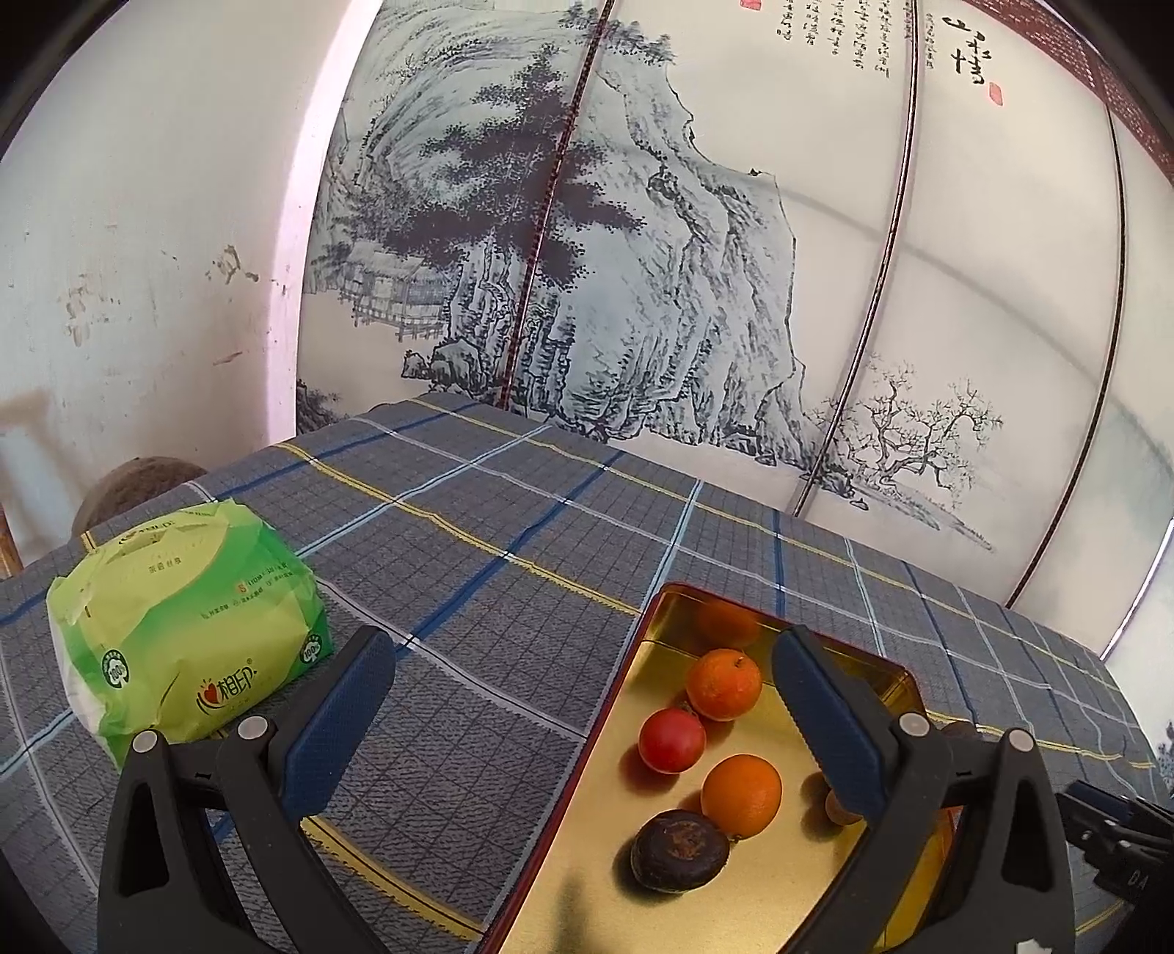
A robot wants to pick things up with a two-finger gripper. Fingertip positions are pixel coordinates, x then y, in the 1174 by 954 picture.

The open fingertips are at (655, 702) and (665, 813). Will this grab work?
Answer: Yes

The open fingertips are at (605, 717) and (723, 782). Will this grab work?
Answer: No

